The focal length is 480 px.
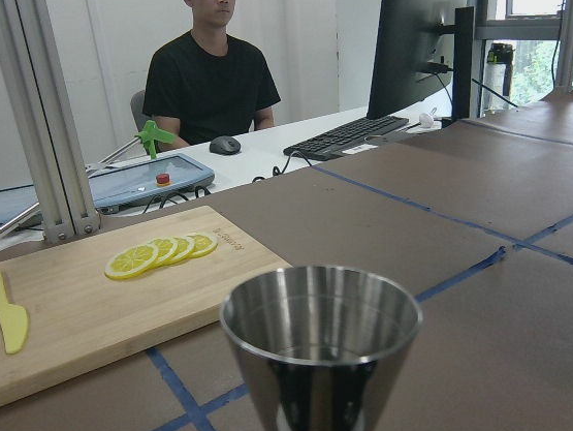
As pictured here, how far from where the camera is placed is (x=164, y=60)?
1.67 metres

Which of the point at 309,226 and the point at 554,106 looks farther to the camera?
the point at 554,106

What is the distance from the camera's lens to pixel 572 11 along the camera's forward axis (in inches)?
44.66

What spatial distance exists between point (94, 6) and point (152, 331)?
2.32 metres

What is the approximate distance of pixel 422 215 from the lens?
62.6 centimetres

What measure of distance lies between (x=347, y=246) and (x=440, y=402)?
24.7cm

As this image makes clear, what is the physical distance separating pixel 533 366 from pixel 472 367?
1.74 inches

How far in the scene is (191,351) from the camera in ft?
1.32

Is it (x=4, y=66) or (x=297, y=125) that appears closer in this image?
(x=4, y=66)

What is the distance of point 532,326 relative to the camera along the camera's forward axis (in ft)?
1.33

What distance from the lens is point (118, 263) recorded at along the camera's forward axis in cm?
51.2

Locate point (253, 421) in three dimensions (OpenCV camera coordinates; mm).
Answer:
(-23, 142, 331)

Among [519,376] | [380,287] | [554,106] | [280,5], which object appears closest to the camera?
[380,287]

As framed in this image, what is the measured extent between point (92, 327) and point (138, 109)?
58.61 inches

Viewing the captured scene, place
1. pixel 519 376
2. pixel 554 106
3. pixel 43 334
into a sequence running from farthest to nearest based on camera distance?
pixel 554 106 → pixel 43 334 → pixel 519 376

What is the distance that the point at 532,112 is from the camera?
3.624 feet

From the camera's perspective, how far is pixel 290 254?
0.55 m

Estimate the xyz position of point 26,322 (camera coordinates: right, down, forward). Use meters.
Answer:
(-0.231, 0.096, 0.423)

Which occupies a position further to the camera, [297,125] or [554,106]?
[297,125]

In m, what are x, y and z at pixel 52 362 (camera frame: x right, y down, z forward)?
(-0.185, 0.116, 0.376)

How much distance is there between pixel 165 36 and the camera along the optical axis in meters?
2.52

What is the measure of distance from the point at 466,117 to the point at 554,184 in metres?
0.48

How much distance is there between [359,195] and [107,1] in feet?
6.99
